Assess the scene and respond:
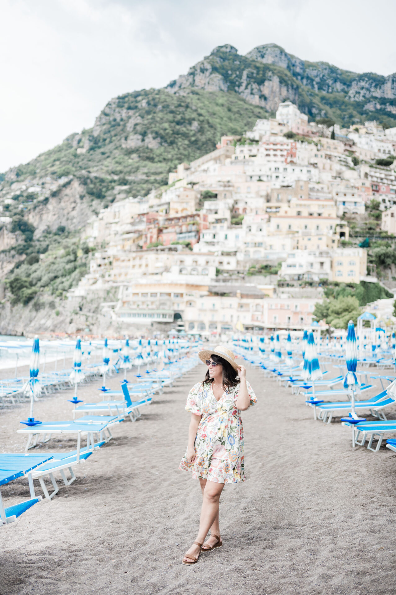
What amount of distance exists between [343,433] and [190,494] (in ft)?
12.8

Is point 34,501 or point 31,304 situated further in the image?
point 31,304

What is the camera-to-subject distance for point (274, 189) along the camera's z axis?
7700 cm

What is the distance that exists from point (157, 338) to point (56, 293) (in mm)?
47831

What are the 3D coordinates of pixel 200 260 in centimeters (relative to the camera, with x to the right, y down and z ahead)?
(35, -528, 6372)

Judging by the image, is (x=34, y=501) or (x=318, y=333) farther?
(x=318, y=333)

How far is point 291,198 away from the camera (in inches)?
2928

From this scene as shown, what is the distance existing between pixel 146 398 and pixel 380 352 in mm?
14618

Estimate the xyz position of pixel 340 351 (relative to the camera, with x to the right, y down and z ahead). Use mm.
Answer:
(9172, 3495, 29141)

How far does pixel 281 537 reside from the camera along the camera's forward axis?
3.63 metres

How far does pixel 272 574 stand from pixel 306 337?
8.13 m

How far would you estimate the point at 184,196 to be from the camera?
77812 mm

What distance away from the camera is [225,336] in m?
51.5

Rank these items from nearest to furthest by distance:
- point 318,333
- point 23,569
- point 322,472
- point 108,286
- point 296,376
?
1. point 23,569
2. point 322,472
3. point 296,376
4. point 318,333
5. point 108,286

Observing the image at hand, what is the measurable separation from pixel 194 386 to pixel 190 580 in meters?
1.27

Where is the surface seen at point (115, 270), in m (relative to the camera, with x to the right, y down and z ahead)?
(-12.86, -4.20, 70.62)

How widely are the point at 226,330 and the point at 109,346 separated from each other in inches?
1388

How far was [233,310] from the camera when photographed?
56156mm

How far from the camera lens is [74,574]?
3090 millimetres

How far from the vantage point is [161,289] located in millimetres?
59062

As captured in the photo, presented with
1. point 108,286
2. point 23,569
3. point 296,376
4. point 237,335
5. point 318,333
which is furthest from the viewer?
point 108,286

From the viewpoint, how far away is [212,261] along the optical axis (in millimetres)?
63781

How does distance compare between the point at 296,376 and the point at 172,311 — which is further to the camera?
the point at 172,311
